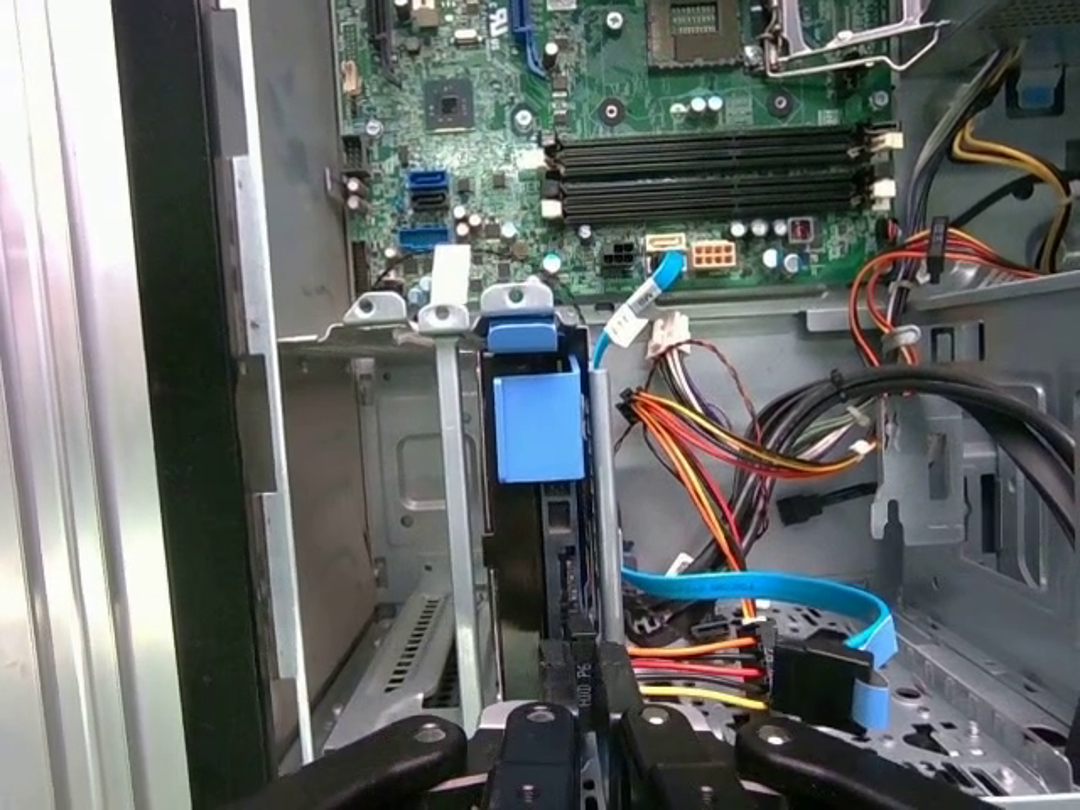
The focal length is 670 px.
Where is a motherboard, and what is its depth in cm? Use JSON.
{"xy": [579, 139], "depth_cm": 29.2}
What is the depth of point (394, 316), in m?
0.159
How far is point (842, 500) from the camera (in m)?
0.313
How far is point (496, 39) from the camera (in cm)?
29.0
